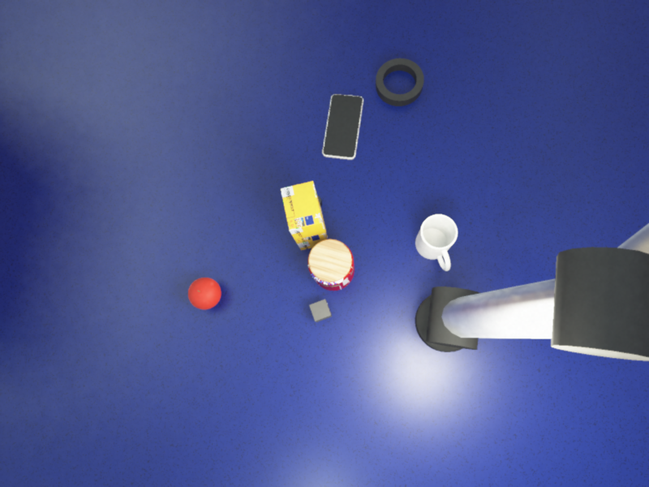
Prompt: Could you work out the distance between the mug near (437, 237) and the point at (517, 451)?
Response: 44.2 centimetres

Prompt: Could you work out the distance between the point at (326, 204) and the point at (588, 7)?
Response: 77.3 centimetres

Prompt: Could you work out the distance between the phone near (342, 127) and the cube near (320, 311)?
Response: 42.3 centimetres

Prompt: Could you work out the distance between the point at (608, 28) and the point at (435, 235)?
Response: 64.4 centimetres

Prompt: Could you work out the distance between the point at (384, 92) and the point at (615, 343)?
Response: 77.7 centimetres

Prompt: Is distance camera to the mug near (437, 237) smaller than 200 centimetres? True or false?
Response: true

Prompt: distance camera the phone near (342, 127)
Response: 107.2 centimetres

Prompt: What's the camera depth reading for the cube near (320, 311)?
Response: 95.4 centimetres

